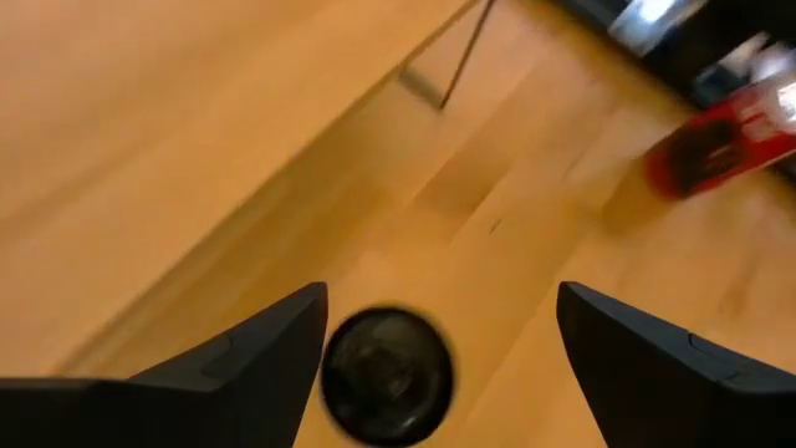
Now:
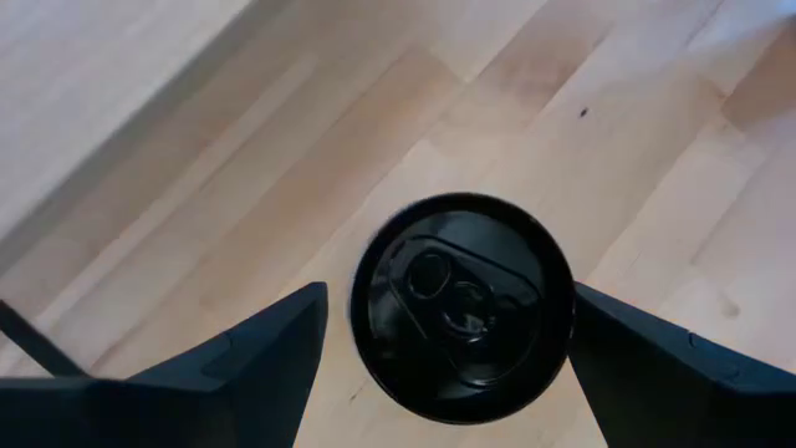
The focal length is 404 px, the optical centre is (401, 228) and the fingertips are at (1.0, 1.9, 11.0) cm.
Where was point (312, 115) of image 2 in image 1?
[283, 231]
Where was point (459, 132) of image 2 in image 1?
[400, 242]
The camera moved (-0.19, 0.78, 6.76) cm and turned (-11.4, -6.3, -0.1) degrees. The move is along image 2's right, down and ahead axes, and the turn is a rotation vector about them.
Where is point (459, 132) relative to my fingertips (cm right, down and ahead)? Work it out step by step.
Same point in image 1: (400, 242)
Lens distortion: small
With the camera's turn undone = (400, 242) rotated by (11.4, 6.3, 0.1) degrees = (445, 161)
Parallax in y = 161 - 132 = 29 px
Pixels from centre = 161 - 228 = -67 px
Depth = (focal length * move down - pixels from centre * move ahead) / parallax = (404 * 0.78 - (-67) * 6.76) / 29 = (315.12 - (-452.92)) / 29 = 768.04 / 29 = 26.5 cm
Right of the camera = (x - centre x) * depth / focal length = (459 - 401) * 26.5 / 404 = 3.8 cm
Down from the camera = (y - centre y) * depth / focal length = (132 - 228) * 26.5 / 404 = -6.3 cm
Offset = (right, down, depth) - fingertips = (3.8, -6.3, 26.5) - (1.0, 1.9, 11.0) = (2.8, -8.2, 15.5) cm
If I closed now, would that point be between the fingertips? no
